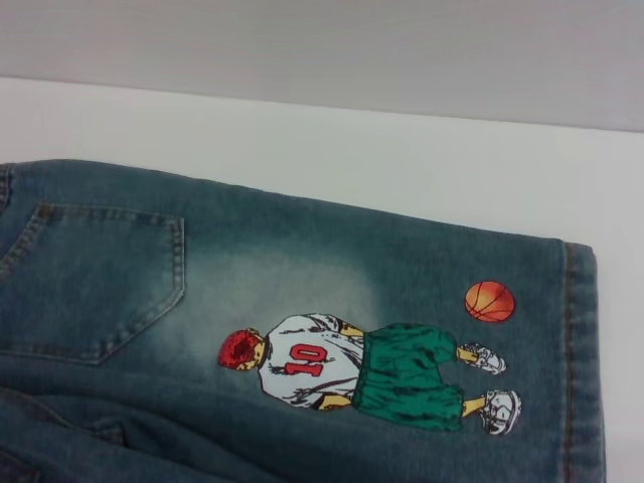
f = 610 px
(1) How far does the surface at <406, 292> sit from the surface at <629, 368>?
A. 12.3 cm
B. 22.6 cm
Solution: A
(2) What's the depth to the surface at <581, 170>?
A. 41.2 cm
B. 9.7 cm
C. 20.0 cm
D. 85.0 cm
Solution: A
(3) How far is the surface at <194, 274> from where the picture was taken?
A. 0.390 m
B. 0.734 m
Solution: A
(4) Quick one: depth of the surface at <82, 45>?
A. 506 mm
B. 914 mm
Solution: A
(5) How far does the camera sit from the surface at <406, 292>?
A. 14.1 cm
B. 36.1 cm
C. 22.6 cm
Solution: B
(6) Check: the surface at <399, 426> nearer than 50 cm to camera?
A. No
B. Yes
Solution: B
